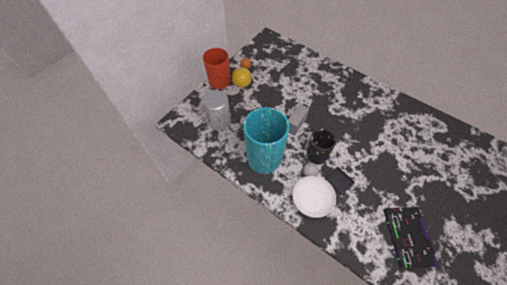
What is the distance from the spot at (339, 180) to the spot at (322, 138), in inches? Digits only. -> 5
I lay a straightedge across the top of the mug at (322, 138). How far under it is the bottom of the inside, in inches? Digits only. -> 3
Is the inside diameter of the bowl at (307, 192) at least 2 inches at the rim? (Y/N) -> Y.
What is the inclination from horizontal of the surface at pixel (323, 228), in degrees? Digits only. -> 0
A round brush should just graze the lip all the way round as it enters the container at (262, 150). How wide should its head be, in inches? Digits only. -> 4
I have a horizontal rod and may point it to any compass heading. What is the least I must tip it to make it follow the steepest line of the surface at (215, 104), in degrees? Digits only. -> 2
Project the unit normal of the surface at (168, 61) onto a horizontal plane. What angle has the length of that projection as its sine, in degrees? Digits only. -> 90
